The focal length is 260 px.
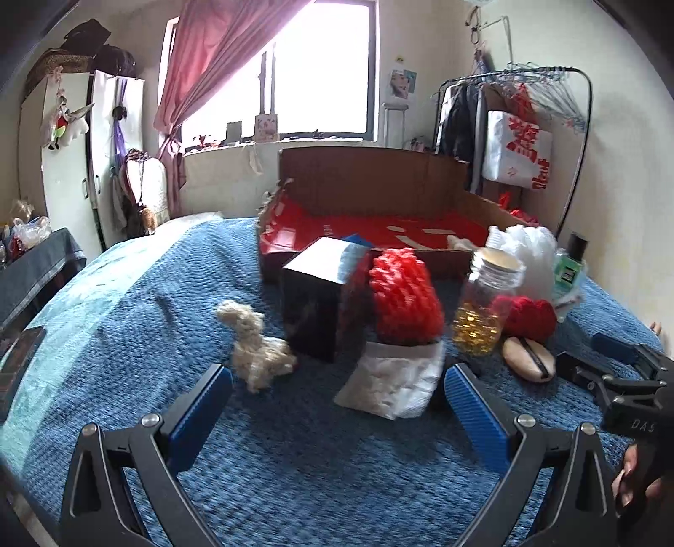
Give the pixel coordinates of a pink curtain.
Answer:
[201, 80]

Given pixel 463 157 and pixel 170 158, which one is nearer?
pixel 463 157

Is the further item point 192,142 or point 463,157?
point 192,142

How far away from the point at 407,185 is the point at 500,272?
14.62 inches

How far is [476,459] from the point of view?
109 mm

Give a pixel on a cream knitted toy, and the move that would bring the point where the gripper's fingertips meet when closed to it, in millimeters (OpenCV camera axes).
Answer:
[256,349], offset (-53, 4, 32)

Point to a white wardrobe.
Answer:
[63, 168]

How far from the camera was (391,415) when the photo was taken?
0.432ft

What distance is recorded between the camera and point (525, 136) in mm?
726

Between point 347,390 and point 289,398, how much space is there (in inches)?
1.49

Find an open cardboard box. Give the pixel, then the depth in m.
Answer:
(371, 218), 0.482 m

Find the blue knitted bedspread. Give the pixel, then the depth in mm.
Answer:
(126, 303), 230 mm

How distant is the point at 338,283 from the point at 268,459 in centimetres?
10.7

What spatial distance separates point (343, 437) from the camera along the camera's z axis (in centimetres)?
12.9

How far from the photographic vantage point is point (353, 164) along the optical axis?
438 millimetres

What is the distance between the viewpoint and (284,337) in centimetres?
19.7

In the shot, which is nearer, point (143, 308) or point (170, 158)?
point (143, 308)

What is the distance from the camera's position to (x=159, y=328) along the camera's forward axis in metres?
0.194

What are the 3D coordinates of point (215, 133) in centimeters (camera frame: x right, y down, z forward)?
(-96.1, -124.7, 158.1)

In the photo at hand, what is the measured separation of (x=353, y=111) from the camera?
1.628 m

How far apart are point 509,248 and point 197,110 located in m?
2.172

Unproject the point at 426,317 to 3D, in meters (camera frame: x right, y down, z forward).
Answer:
(0.062, 0.018, 0.173)
